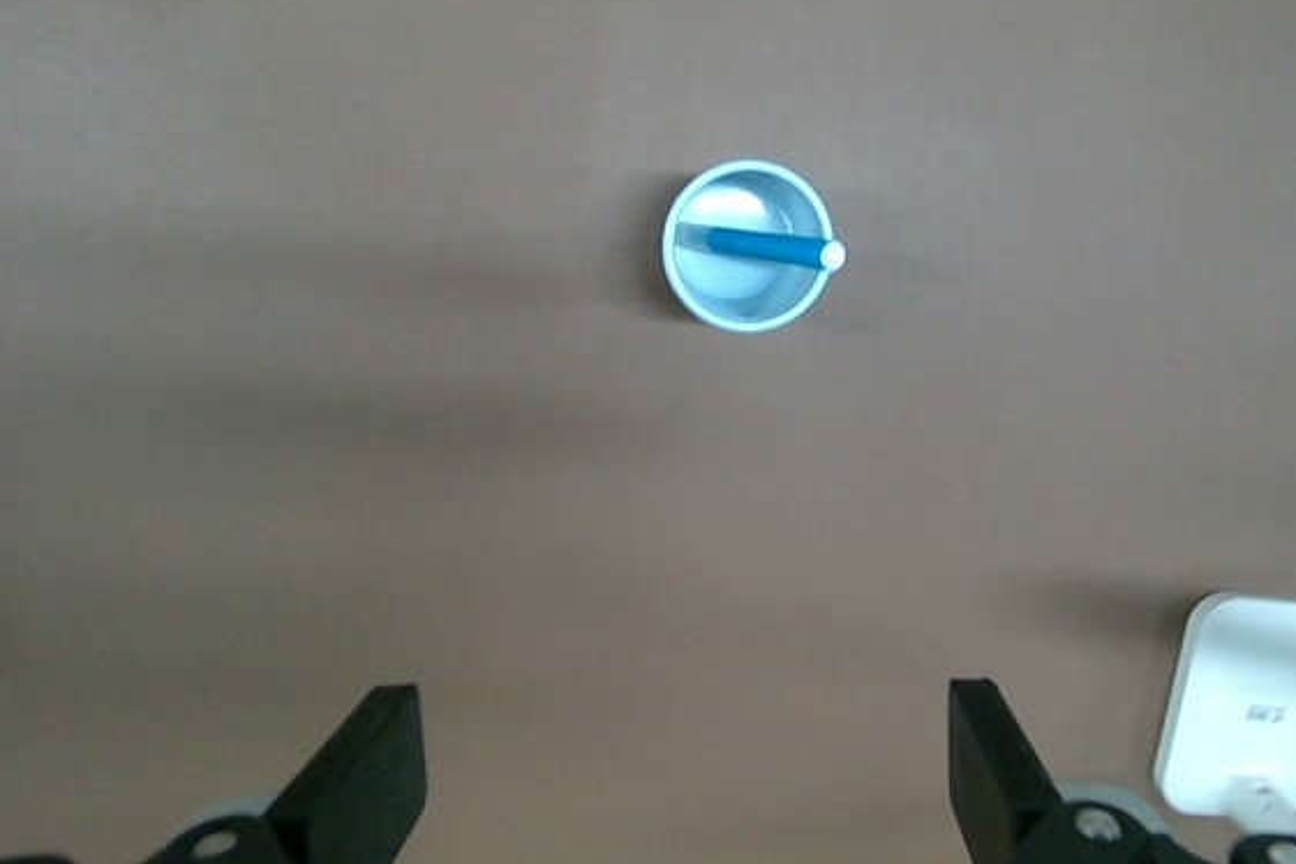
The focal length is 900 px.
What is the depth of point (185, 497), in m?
0.558
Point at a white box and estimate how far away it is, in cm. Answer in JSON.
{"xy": [1248, 701], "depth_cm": 64.4}
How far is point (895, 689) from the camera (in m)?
0.629
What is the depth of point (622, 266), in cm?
55.8
